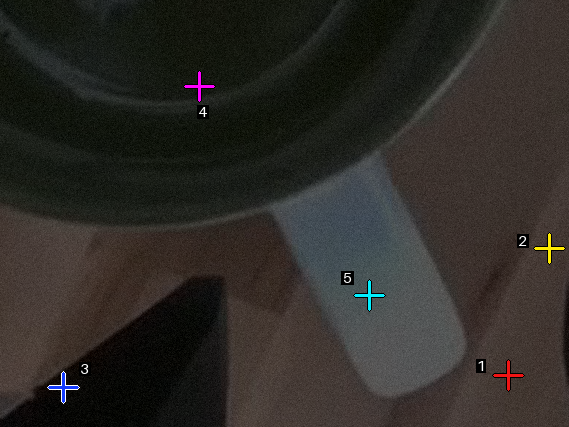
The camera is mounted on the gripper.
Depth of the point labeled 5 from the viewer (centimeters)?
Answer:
12.6
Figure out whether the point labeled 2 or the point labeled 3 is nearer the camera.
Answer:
point labeled 3
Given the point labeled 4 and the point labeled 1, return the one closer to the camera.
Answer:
point labeled 4
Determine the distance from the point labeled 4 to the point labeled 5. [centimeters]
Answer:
7.7
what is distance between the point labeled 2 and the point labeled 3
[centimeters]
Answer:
15.5
